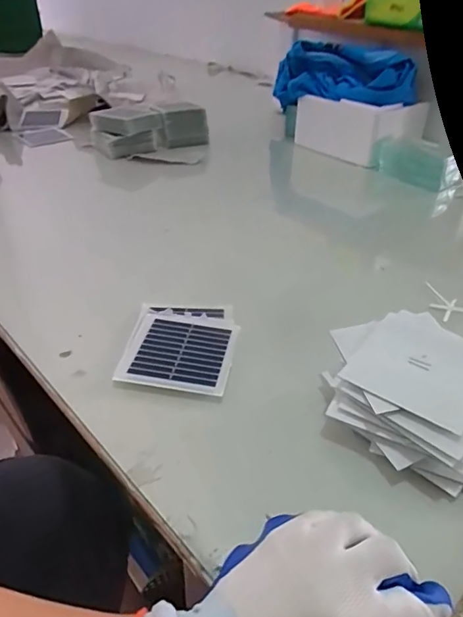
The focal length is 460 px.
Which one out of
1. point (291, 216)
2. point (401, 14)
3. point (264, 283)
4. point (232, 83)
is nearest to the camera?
point (401, 14)

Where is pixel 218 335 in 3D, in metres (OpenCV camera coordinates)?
(-0.013, 0.026, 0.440)

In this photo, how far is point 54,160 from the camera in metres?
1.016

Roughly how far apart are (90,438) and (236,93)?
1.436 m

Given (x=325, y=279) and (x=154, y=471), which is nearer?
(x=154, y=471)

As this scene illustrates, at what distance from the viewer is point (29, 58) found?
147.9cm

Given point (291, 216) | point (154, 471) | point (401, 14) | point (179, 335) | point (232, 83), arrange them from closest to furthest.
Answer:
point (154, 471) → point (179, 335) → point (401, 14) → point (291, 216) → point (232, 83)

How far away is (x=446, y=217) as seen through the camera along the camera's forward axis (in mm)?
979

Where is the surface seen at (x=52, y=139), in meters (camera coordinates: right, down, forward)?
(-0.376, -0.356, 0.976)

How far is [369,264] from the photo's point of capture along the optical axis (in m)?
1.111

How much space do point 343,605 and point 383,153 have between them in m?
0.772

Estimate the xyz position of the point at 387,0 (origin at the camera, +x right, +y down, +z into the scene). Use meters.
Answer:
(0.282, -0.554, 0.837)

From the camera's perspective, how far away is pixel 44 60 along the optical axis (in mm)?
1475

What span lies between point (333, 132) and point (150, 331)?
64.5 centimetres

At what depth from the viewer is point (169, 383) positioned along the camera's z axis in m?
0.394

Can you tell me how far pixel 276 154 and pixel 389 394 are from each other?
92.1 cm

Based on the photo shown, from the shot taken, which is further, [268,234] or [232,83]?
[232,83]

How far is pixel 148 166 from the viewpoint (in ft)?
2.878

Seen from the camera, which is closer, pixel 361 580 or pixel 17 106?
pixel 361 580

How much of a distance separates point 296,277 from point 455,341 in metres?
0.854

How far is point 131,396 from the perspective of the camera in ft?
1.270

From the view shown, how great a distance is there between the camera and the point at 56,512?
329 mm

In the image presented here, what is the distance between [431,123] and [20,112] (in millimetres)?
892
